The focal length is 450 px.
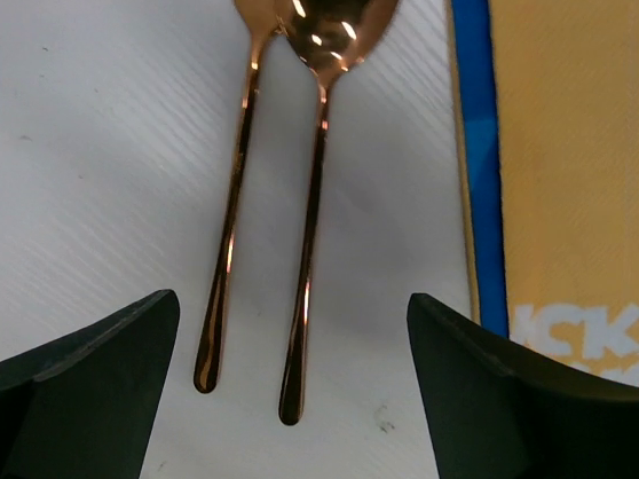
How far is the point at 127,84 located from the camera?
0.507ft

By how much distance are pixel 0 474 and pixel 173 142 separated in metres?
0.120

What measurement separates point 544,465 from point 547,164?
12.1 cm

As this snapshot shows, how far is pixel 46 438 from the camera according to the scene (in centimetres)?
7.6

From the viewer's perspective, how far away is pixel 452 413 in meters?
0.106

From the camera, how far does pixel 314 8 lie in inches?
5.54

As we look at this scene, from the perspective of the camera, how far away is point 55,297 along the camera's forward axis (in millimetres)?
188

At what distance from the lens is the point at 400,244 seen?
175 mm

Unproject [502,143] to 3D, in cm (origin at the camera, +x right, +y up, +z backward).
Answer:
(6.3, 3.3, -15.6)

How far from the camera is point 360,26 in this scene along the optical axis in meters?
0.141

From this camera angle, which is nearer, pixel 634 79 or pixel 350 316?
pixel 634 79

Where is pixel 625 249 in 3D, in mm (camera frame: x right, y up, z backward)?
(116, -4, -170)

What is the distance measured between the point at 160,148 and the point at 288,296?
0.249 feet

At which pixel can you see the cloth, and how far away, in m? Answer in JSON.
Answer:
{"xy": [589, 141], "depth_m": 0.156}

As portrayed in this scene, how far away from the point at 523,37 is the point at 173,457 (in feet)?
0.780

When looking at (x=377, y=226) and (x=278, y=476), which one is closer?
(x=377, y=226)

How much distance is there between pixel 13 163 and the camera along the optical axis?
0.166 meters

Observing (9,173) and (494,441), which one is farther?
(9,173)
